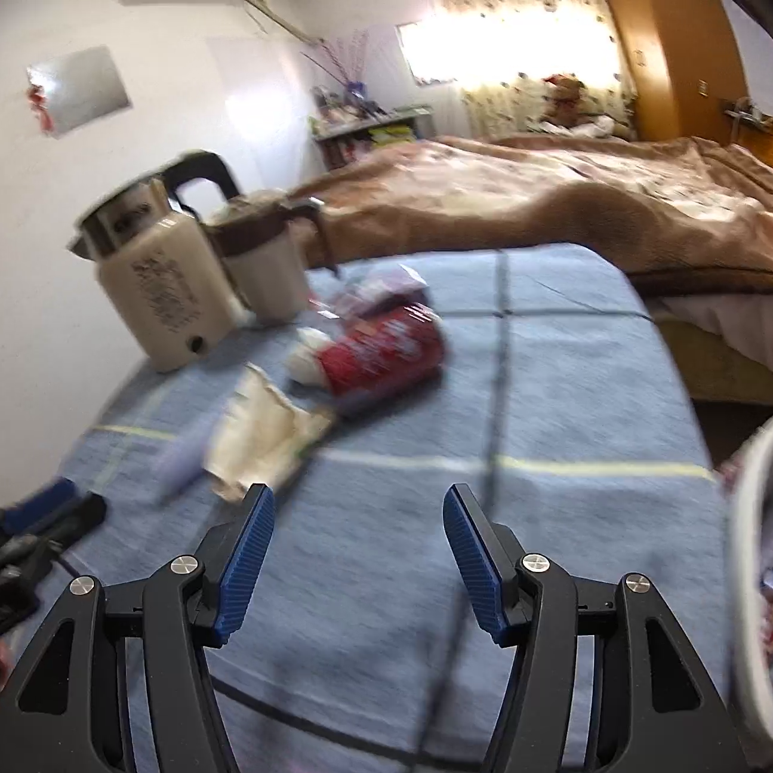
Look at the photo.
Estimate the red can at (393, 351)'s real width, not how big it looks in the image. (in centimetres) Return JSON.
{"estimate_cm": 5.2}
Between the red can at (393, 351) and the brown blanket at (609, 187), which is at greater depth? Return JSON.
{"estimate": "brown blanket"}
Measure the red can at (393, 351) for me, longest side. (in centimetres) Return JSON.
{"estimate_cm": 7.8}
